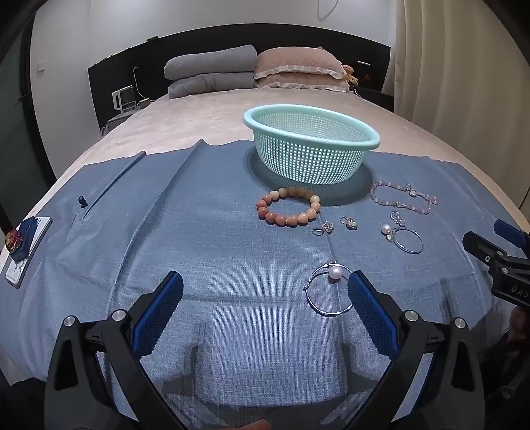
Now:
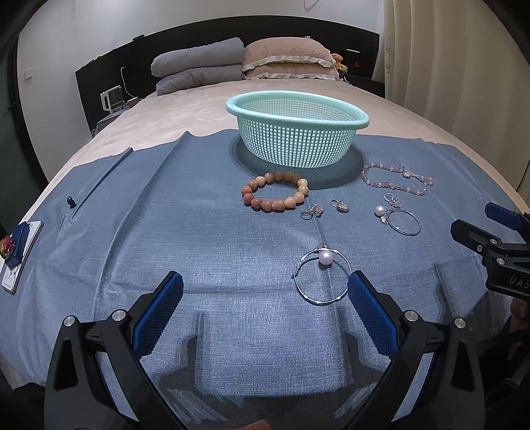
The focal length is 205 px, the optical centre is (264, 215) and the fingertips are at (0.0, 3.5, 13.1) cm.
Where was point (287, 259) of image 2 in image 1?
[299, 272]
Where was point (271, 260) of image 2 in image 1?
[284, 273]
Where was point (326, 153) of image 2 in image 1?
[338, 171]
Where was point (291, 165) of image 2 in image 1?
[303, 180]
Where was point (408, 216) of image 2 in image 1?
[412, 235]
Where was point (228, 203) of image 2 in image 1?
[243, 215]
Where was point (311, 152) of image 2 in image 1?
[324, 170]
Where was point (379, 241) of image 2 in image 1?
[384, 259]
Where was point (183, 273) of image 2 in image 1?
[200, 281]
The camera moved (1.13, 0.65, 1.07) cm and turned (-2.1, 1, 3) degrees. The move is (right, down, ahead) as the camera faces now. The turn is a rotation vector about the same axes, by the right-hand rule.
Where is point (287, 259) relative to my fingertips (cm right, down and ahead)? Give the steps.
Match in image 1: (299, 272)
Lens distortion: small
Corrected for the turn = (299, 272) rotated by (2.1, -1, -3) degrees = (298, 262)
Shift in x = 298 - 287 = 11 px
Pixels from centre = 298 - 264 = 34 px
Depth = (focal length * move right - pixels from centre * move ahead) / shift = (205 * 1.13 - 34 * 1.07) / 11 = (231.65 - 36.38) / 11 = 195.27 / 11 = 17.8 cm
Right of the camera = (x - centre x) * depth / focal length = (287 - 264) * 17.8 / 205 = 2.0 cm
Down from the camera = (y - centre y) * depth / focal length = (259 - 215) * 17.8 / 205 = 3.8 cm
Offset = (right, down, depth) - fingertips = (2.0, 3.8, 17.8) - (0.0, 3.5, 13.1) = (2.0, 0.3, 4.7) cm
Between the fingers? no
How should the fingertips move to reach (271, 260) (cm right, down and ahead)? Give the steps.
Match in image 1: (284, 273)
Lens distortion: small
Corrected for the turn = (284, 273) rotated by (2.1, -1, -3) degrees = (283, 264)
Shift in x = 283 - 271 = 12 px
Pixels from centre = 283 - 264 = 19 px
Depth = (focal length * move right - pixels from centre * move ahead) / shift = (205 * 1.13 - 19 * 1.07) / 12 = (231.65 - 20.33) / 12 = 211.32 / 12 = 17.6 cm
Right of the camera = (x - centre x) * depth / focal length = (271 - 264) * 17.6 / 205 = 0.6 cm
Down from the camera = (y - centre y) * depth / focal length = (260 - 215) * 17.6 / 205 = 3.9 cm
Offset = (right, down, depth) - fingertips = (0.6, 3.9, 17.6) - (0.0, 3.5, 13.1) = (0.6, 0.4, 4.5) cm
Between the fingers? no
